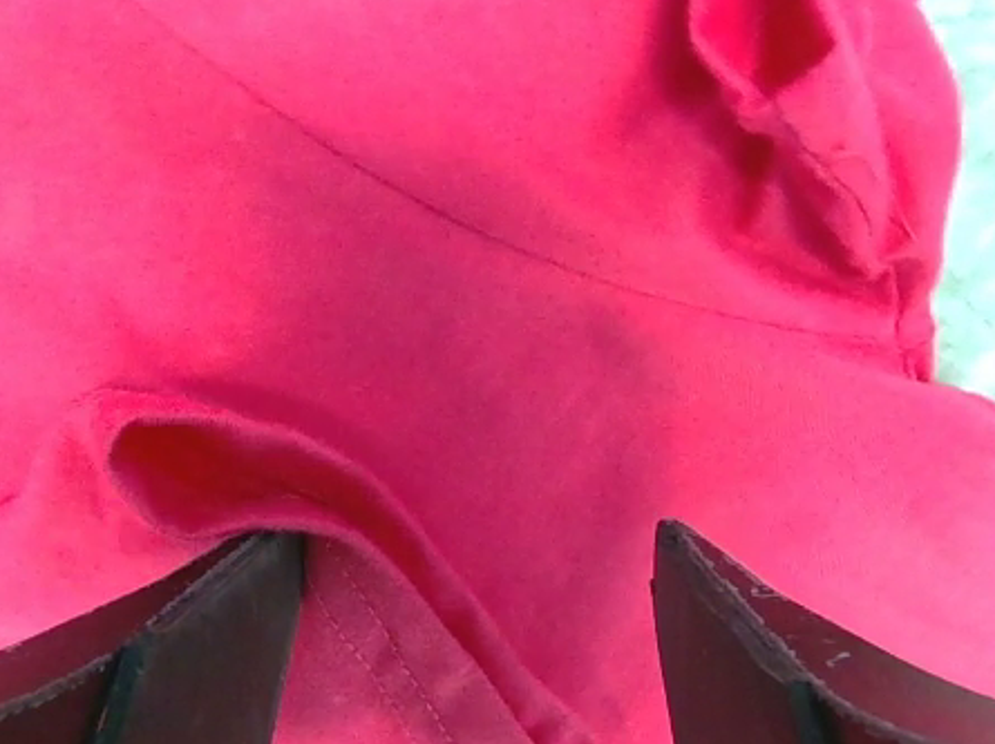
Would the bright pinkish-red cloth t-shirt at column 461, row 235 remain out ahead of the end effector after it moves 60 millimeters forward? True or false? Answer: false
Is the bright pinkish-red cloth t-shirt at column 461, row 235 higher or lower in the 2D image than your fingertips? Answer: higher
